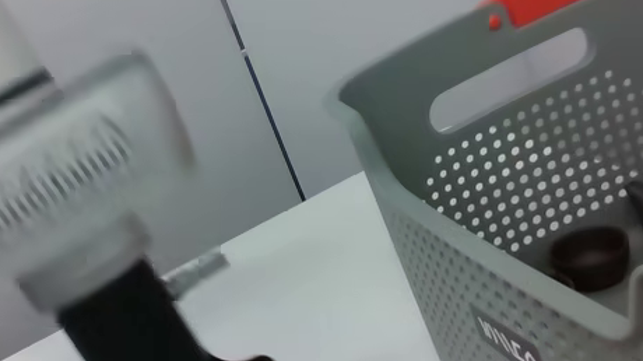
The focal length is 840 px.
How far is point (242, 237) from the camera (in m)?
0.829
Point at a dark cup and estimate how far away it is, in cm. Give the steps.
Pixel: (591, 255)
Opposite edges: (585, 227), (595, 292)
Size in the image = sqrt((595 - 585)^2 + (292 - 227)^2) = 66 px
Real size ≈ 4.5 cm
Distance from the camera = focal length * real size / size in the image = 840 * 4.5 / 66 = 57.3 cm
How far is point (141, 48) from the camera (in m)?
0.869
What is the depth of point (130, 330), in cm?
33.5
